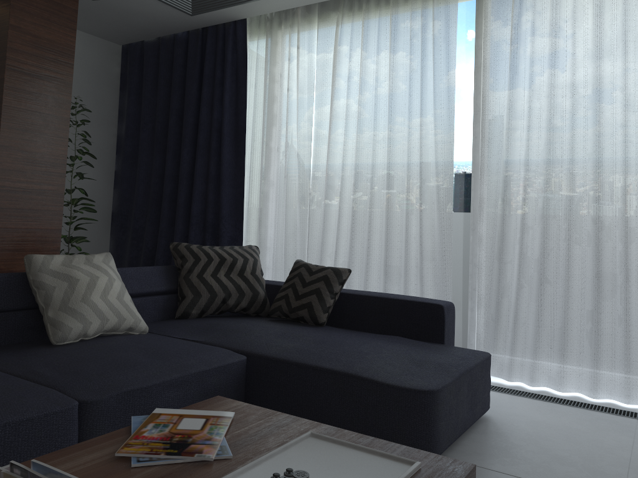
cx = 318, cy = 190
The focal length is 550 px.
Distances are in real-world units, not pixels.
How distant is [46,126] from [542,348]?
337 cm

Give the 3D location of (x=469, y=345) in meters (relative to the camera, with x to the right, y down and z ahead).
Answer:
(0.96, 0.99, 3.51)

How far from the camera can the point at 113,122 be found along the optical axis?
17.3 ft

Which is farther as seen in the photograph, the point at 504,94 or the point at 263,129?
the point at 263,129

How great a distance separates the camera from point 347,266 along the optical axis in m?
3.90

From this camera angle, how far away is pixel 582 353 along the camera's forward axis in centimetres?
307

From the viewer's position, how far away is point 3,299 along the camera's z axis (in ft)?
7.93

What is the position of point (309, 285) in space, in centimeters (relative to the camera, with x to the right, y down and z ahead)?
(-6, 55, 318)

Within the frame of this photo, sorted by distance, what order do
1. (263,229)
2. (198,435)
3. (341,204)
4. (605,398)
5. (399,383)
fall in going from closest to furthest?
(198,435)
(399,383)
(605,398)
(341,204)
(263,229)

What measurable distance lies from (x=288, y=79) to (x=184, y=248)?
165 centimetres

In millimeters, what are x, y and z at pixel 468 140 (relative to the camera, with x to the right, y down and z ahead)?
(992, -324, 3642)

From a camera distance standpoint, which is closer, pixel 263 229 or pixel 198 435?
pixel 198 435

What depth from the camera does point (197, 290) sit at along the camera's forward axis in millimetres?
3181

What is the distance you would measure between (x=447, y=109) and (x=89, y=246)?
3.44 meters

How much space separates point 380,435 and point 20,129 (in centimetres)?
284

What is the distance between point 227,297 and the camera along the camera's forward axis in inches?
127

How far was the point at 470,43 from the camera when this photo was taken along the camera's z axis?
3.69 metres

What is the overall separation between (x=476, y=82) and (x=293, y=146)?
1454 millimetres

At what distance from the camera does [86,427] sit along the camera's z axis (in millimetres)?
1764

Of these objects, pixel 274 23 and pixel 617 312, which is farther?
pixel 274 23

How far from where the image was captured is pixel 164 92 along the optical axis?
499cm

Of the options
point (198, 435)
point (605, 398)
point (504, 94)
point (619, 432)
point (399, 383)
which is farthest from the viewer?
point (504, 94)

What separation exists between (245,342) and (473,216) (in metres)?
1.74
